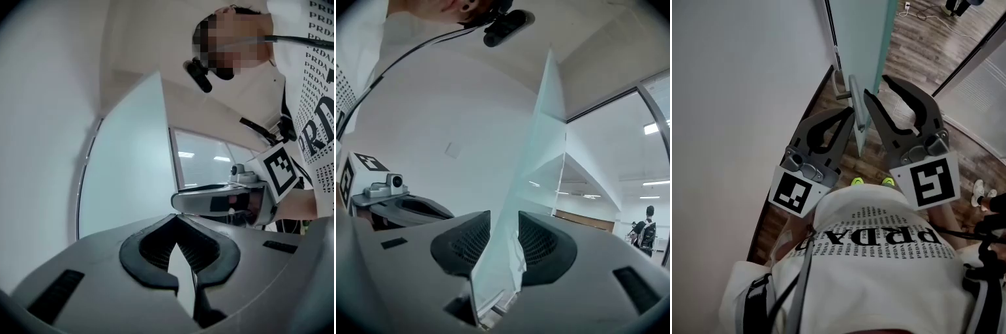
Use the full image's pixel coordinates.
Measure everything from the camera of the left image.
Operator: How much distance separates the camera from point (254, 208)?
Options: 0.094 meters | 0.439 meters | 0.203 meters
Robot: 0.094 meters
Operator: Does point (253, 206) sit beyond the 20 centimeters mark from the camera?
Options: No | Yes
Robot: No
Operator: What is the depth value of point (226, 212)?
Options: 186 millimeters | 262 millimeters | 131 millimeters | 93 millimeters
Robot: 93 millimeters
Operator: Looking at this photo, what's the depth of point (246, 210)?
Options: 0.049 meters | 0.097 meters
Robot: 0.097 meters
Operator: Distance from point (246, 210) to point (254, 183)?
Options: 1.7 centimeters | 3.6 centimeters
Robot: 3.6 centimeters
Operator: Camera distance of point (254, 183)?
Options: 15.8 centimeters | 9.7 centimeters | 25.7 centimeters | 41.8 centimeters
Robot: 9.7 centimeters
